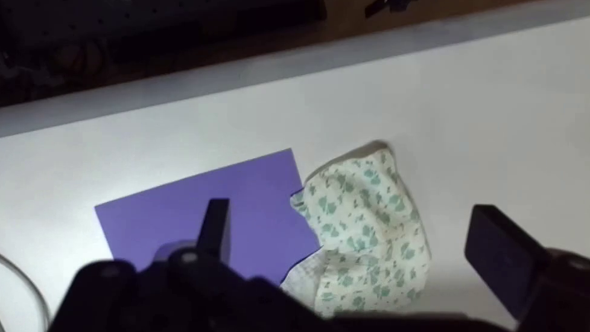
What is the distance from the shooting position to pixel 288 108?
0.556m

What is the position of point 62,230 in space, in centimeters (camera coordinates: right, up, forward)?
(-28.9, -8.1, 53.3)

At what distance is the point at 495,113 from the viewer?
1.981ft

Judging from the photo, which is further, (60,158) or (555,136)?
(555,136)

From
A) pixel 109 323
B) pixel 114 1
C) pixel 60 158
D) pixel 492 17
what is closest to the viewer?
pixel 109 323

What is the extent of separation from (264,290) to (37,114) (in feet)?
1.706

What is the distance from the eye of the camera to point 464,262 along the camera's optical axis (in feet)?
2.073

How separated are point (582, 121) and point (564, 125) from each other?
0.083ft

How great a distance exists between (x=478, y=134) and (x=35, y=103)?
22.08 inches

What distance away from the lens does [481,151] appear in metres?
0.609

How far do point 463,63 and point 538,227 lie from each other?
0.257 metres

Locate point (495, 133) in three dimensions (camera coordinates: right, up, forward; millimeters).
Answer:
(266, 43, 608)

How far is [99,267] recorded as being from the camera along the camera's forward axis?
10.3 cm

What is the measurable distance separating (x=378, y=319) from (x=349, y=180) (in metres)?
0.470

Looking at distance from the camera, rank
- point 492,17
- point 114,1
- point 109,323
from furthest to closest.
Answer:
point 492,17 → point 114,1 → point 109,323

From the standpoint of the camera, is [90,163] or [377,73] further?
[377,73]

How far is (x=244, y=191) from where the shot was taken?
1.848ft

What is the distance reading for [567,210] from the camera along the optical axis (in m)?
0.644

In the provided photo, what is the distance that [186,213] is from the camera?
555 mm

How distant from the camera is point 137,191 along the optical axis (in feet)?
1.773

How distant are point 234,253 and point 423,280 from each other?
26.0cm

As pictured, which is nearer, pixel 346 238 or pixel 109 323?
pixel 109 323

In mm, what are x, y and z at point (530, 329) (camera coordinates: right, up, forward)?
(44, -31, 86)
